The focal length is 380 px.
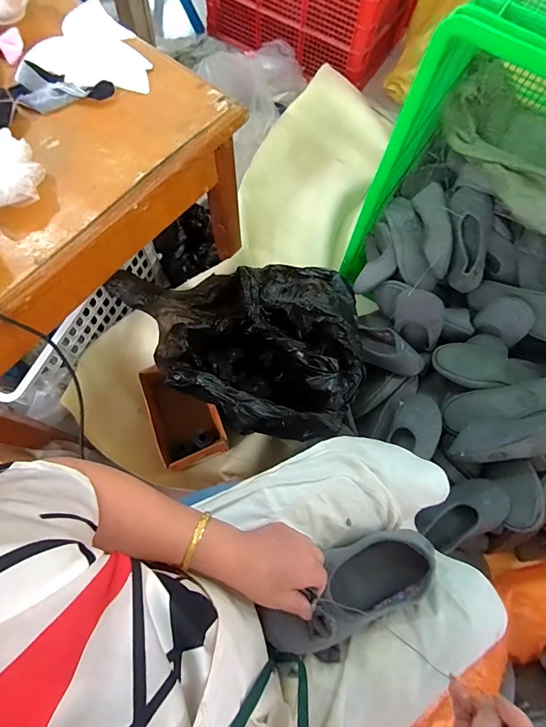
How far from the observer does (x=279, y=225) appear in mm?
1158

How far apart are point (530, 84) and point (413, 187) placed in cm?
37.3

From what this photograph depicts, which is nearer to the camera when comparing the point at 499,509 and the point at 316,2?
the point at 499,509

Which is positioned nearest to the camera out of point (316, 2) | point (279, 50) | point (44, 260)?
point (44, 260)

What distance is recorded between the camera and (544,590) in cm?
75.1

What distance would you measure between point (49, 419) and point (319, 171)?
1.07m

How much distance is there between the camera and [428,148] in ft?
3.34

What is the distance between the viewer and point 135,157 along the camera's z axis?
0.51 metres

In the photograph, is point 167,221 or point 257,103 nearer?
point 167,221

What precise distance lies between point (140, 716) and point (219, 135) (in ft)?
2.07

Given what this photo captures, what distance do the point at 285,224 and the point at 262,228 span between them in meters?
0.08

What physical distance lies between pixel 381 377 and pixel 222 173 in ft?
1.71

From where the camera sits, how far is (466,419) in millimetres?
788

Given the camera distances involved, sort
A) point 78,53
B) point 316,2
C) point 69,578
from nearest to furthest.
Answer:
1. point 69,578
2. point 78,53
3. point 316,2

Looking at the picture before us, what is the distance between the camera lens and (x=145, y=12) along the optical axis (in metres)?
1.07

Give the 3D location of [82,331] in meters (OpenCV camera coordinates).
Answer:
(-0.418, -0.070, 0.831)

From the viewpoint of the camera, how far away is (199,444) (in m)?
0.84

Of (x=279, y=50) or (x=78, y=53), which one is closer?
(x=78, y=53)

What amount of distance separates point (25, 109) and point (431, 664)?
0.90m

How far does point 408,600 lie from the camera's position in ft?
1.58

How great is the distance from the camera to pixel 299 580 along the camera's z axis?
1.319 feet

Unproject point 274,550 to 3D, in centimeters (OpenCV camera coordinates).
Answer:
(0.2, 19.9, 40.2)

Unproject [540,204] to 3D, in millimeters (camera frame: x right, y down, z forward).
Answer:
(557, -331, 788)
